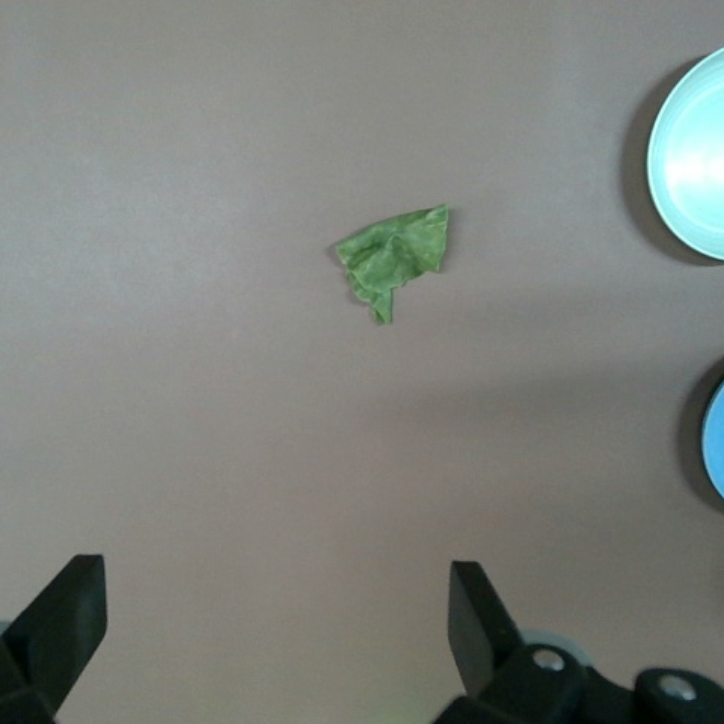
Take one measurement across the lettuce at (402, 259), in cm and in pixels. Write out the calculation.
True span: about 10.5 cm
Opposite edges: (351, 290), (446, 234)
Span in pixels = sqrt((446 - 351)^2 + (290 - 234)^2) = 110 px
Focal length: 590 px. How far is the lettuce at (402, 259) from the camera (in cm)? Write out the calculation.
Distance = focal length * true span / span in pixels = 590 * 10.5 / 110 = 56.3 cm
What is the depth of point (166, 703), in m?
0.68
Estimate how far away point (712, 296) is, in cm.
59.0
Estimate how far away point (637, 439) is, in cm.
61.7
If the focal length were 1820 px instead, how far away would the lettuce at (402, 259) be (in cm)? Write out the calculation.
Distance = focal length * true span / span in pixels = 1820 * 10.5 / 110 = 173.7 cm
